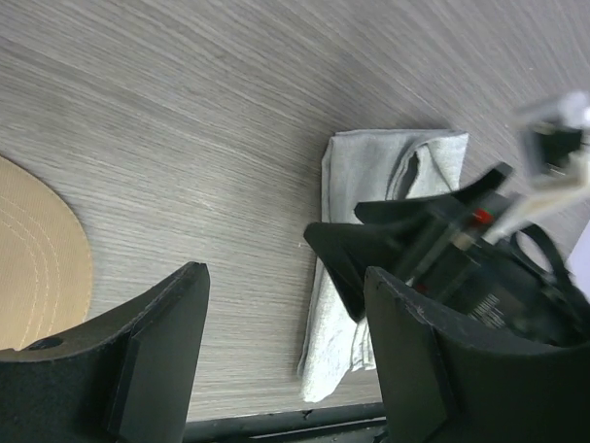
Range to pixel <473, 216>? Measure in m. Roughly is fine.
0.19 m from the camera.
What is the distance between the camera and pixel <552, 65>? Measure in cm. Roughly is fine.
Roughly 44 cm.
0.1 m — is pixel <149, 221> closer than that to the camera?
Nope.
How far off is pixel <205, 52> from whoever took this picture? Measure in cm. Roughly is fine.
Estimated at 22 cm.
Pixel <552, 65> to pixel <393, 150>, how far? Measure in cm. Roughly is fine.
26 cm or so.
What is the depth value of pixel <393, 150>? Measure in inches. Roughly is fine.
I'd say 13 in.
